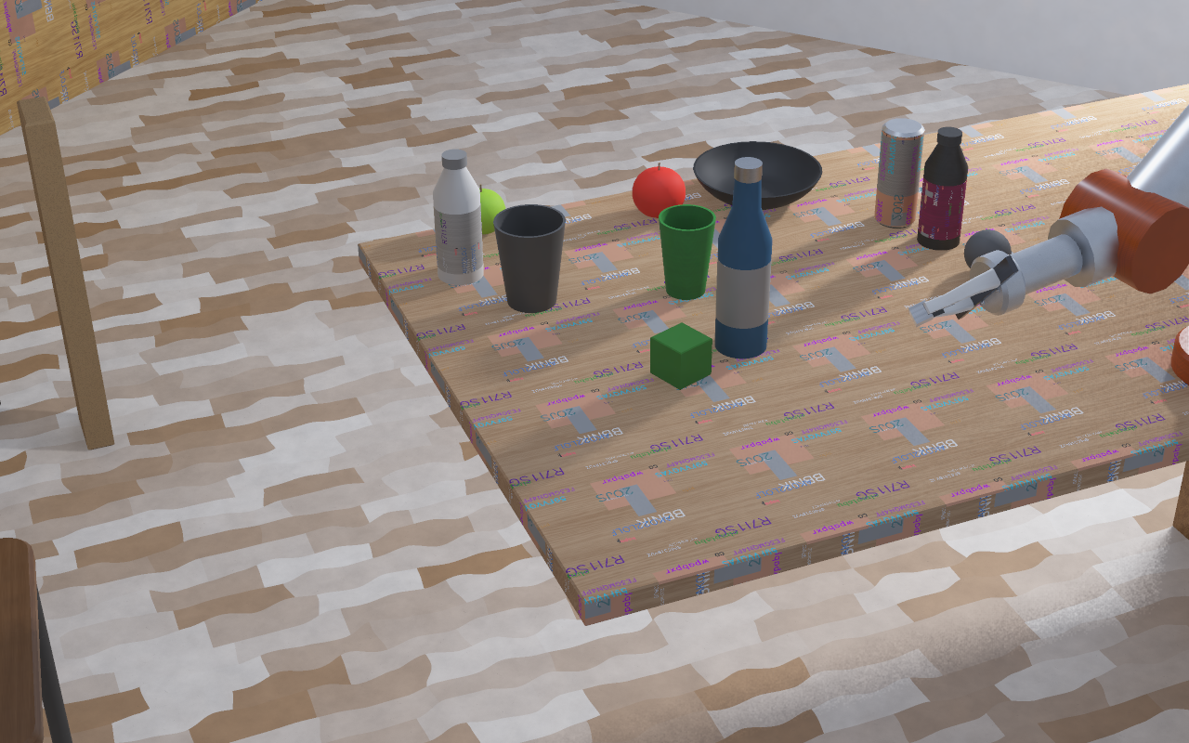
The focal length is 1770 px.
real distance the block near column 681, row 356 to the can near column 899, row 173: 48 cm
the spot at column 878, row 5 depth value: 505 cm
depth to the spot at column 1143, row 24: 471 cm
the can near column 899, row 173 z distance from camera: 223 cm
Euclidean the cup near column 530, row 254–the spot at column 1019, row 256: 60 cm
